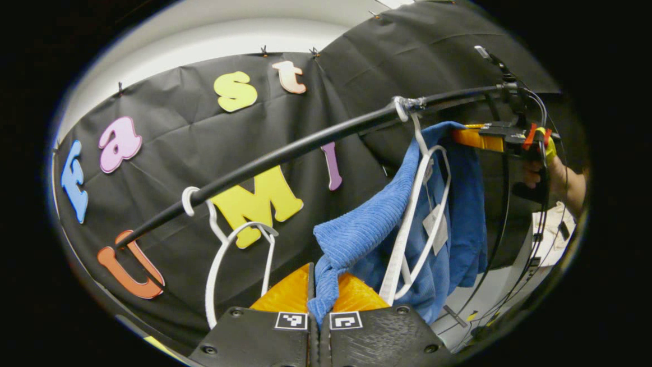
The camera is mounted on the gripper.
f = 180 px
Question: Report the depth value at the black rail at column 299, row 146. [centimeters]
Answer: 16.8 cm.

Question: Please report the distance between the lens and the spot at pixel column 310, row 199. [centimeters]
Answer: 71.4 cm.

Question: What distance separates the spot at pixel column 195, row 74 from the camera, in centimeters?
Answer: 43.4 cm.

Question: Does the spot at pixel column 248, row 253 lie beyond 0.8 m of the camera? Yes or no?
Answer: No.

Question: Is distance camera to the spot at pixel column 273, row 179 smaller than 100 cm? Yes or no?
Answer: Yes.

